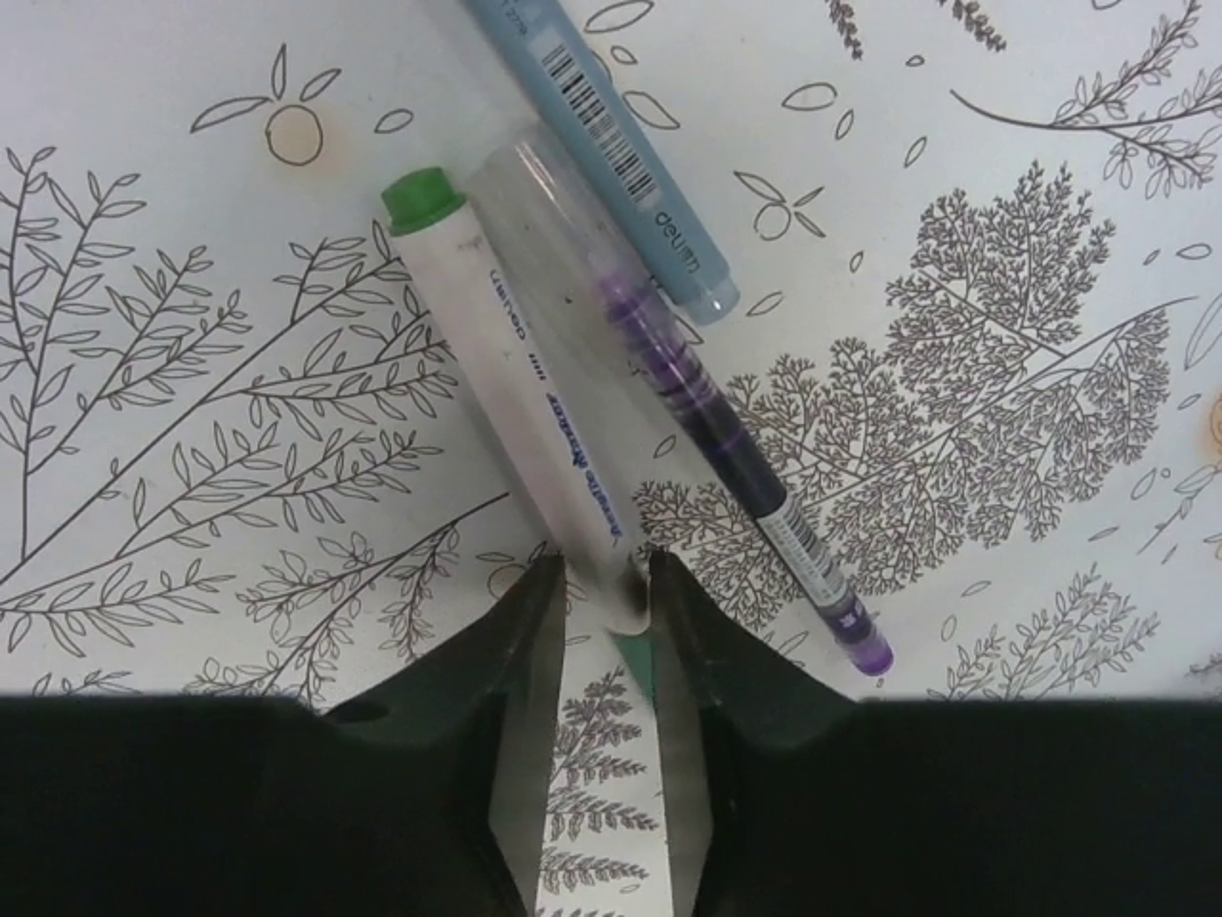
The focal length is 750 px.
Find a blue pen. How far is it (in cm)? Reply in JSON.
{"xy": [541, 46], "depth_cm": 11.2}
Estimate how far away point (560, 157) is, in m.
0.121
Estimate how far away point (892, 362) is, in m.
0.152
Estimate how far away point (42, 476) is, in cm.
12.2
